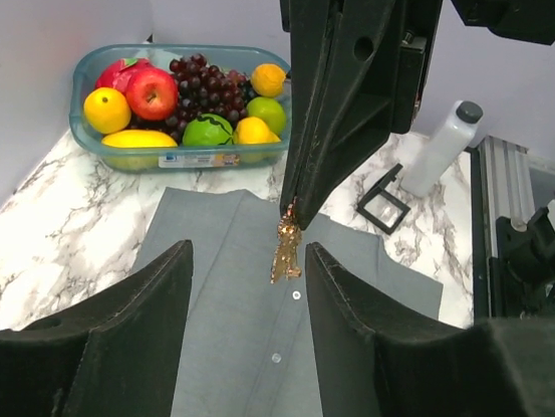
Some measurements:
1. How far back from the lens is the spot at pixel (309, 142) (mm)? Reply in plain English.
In camera coordinates, the spot at pixel (309, 142) has a depth of 174 millimetres.
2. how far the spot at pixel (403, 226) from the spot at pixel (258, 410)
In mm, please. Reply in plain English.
The straight-line distance between the spot at pixel (403, 226) and the spot at pixel (258, 410) is 373 millimetres.
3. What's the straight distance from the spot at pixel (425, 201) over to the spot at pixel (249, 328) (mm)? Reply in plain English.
Measured in 3D, the distance from the spot at pixel (425, 201) to the spot at pixel (249, 328) is 393 millimetres.
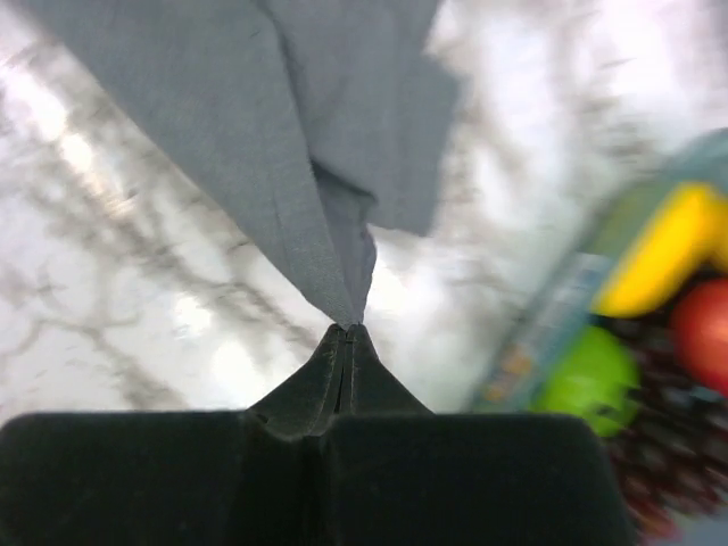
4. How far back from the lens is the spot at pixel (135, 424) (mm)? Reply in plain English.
In camera coordinates, the spot at pixel (135, 424) has a depth of 34 millimetres.
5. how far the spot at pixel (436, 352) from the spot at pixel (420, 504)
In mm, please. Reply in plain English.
The straight-line distance between the spot at pixel (436, 352) and the spot at pixel (420, 504) is 329 millimetres.
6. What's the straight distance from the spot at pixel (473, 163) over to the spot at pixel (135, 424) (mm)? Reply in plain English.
Measured in 3D, the distance from the spot at pixel (473, 163) to the spot at pixel (135, 424) is 321 millimetres.
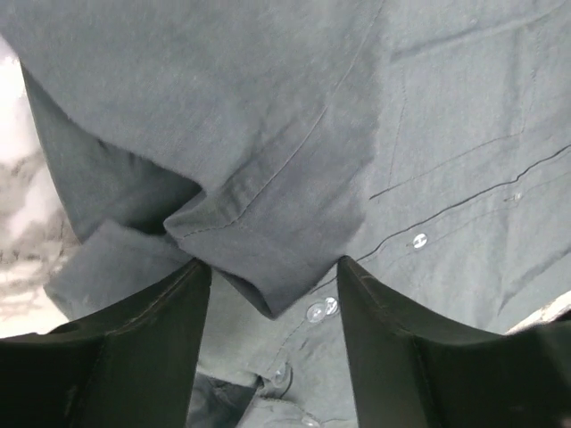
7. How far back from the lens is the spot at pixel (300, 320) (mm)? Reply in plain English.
In camera coordinates, the spot at pixel (300, 320) has a depth of 237 millimetres.
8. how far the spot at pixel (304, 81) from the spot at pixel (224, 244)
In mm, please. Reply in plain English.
The straight-line distance between the spot at pixel (304, 81) and the spot at pixel (224, 244) is 85 millimetres.
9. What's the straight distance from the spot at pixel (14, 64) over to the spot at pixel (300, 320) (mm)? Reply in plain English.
Measured in 3D, the distance from the spot at pixel (14, 64) to the spot at pixel (300, 320) is 200 millimetres.
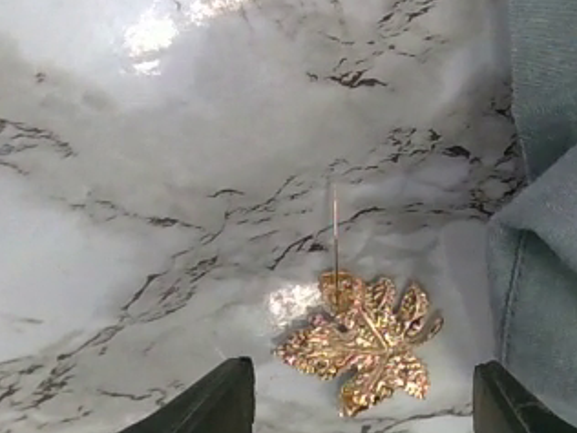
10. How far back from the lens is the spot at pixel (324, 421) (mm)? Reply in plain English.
In camera coordinates, the spot at pixel (324, 421) has a depth of 190 millimetres.
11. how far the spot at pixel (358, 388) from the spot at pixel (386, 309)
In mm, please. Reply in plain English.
The straight-line distance between the spot at pixel (358, 388) and the spot at pixel (386, 309) is 24 millimetres.
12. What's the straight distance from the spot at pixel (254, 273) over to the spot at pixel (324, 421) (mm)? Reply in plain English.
Measured in 3D, the distance from the spot at pixel (254, 273) to the spot at pixel (324, 421) is 47 millimetres.
